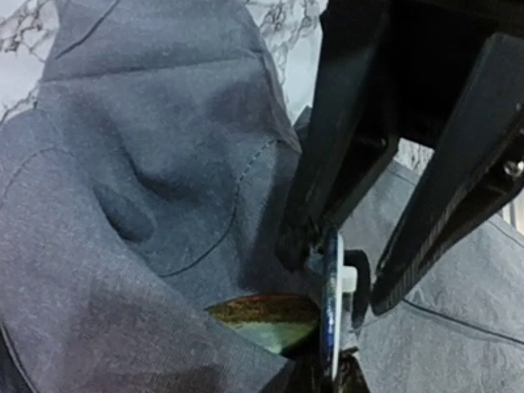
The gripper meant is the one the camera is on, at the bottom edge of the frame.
fingertip-to-garment near (126, 198) lateral offset: 9 cm to the left.
fingertip plane to the garment near (126, 198): 9 cm.
